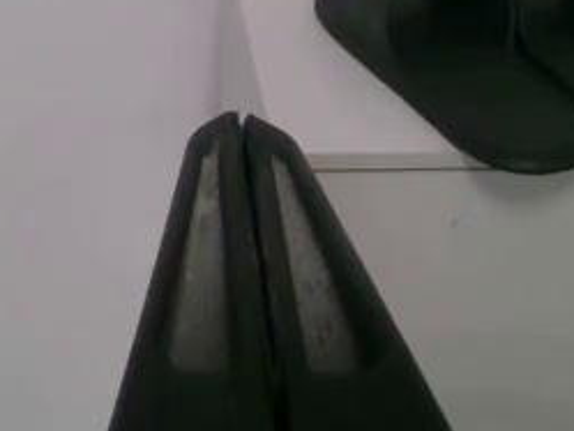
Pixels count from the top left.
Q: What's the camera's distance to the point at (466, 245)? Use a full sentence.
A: From the viewpoint of this photo, the point at (466, 245) is 36.7 cm away.
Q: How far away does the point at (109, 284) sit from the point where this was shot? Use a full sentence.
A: Along the camera's viewing axis, the point at (109, 284) is 69.6 cm out.
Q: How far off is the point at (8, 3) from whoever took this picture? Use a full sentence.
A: The point at (8, 3) has a depth from the camera of 50.8 cm.
